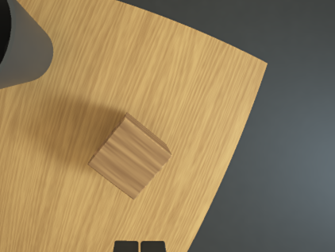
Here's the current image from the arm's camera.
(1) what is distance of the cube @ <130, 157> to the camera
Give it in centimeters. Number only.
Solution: 21
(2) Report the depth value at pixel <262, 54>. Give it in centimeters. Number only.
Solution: 27
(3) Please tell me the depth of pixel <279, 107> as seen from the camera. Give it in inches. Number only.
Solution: 11
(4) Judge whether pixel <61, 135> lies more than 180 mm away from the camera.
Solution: Yes.
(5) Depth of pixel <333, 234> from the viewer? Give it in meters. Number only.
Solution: 0.31
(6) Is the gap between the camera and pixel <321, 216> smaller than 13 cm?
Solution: No.
